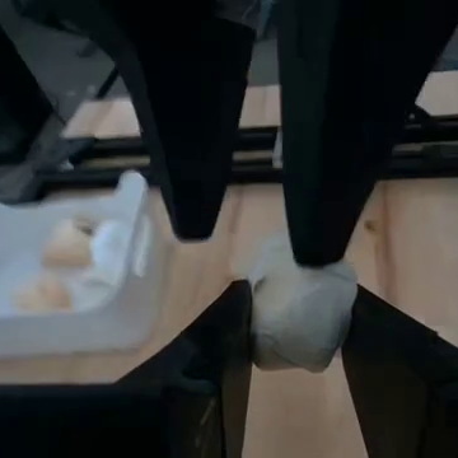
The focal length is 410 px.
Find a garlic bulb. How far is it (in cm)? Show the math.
Location: (298, 312)
Edges: (252, 298), (353, 303)
Apparent size = sqrt((353 - 252)**2 + (303 - 298)**2) = 101 px
Actual size ~ 2.3 cm
Depth = focal length * actual size / apparent size = 410 * 2.3 / 101 = 9.3 cm
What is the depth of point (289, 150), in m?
0.077
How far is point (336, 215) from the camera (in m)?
0.082
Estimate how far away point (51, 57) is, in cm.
277.8
